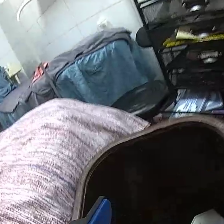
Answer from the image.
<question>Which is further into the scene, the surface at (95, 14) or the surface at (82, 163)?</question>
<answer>the surface at (95, 14)</answer>
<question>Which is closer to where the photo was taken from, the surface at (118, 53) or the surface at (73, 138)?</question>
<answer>the surface at (73, 138)</answer>
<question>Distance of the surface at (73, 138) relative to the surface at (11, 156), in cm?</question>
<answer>12.2 cm</answer>
